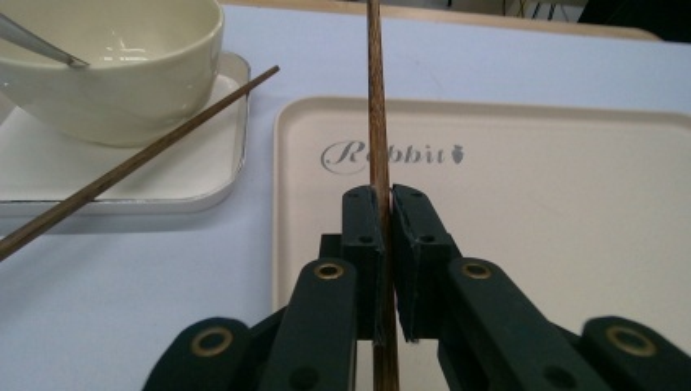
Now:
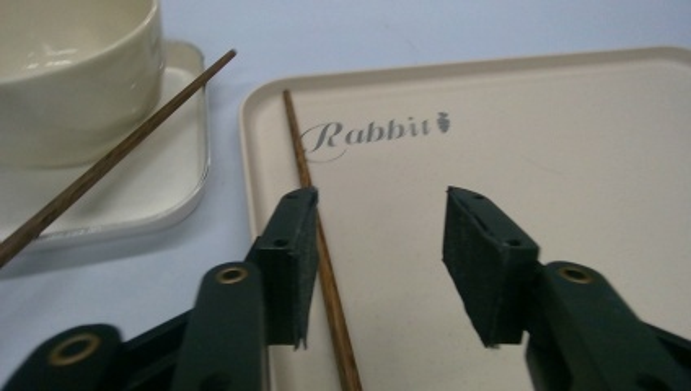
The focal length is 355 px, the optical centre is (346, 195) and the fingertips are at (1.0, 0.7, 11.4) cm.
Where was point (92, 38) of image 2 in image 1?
[159, 42]
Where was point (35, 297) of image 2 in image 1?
[78, 253]
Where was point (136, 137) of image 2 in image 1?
[185, 129]
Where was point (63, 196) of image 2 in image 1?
[118, 169]
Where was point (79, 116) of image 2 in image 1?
[142, 104]
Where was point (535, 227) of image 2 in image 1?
[530, 258]
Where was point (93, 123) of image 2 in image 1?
[152, 111]
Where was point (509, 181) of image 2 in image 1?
[511, 215]
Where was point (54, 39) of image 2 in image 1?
[129, 38]
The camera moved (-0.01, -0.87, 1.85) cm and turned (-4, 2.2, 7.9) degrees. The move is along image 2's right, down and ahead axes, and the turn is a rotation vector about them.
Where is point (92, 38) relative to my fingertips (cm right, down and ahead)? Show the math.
In image 1: (159, 42)
Lens distortion: small
Without the rotation = (159, 42) rotated by (4, -2.2, -7.9) degrees = (113, 38)
Disparity in x = 113 - 92 = 21 px
Pixels from centre = 113 - 346 = -233 px
Depth = (focal length * move right - pixels from centre * move ahead) / disparity = (355 * (-0.01) - (-233) * 1.85) / 21 = (-3.55 - (-431.05)) / 21 = 427.5 / 21 = 20.4 cm
Right of the camera ≈ -14.8 cm
Down from the camera ≈ -9.1 cm
From the fingertips = (right, down, depth) - fingertips = (-14.8, -9.1, 20.4) - (1.0, 0.7, 11.4) = (-15.8, -9.8, 9.0) cm
Would the fingertips close on that exact spot? no
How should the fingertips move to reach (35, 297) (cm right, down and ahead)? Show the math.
In image 1: (78, 253)
Lens distortion: small
Without the rotation = (78, 253) rotated by (4, -2.2, -7.9) degrees = (69, 267)
Disparity in x = 69 - 35 = 34 px
Pixels from centre = 69 - 346 = -277 px
Depth = (focal length * move right - pixels from centre * move ahead) / disparity = (355 * (-0.01) - (-277) * 1.85) / 34 = (-3.55 - (-512.45)) / 34 = 508.9 / 34 = 15.0 cm
Right of the camera = (x - centre x) * depth / focal length = (35 - 346) * 15.0 / 355 = -13.1 cm
Down from the camera = (y - centre y) * depth / focal length = (297 - 195) * 15.0 / 355 = 4.3 cm
From the fingertips = (right, down, depth) - fingertips = (-13.1, 4.3, 15.0) - (1.0, 0.7, 11.4) = (-14.1, 3.6, 3.6) cm
Would the fingertips close on that exact spot? no
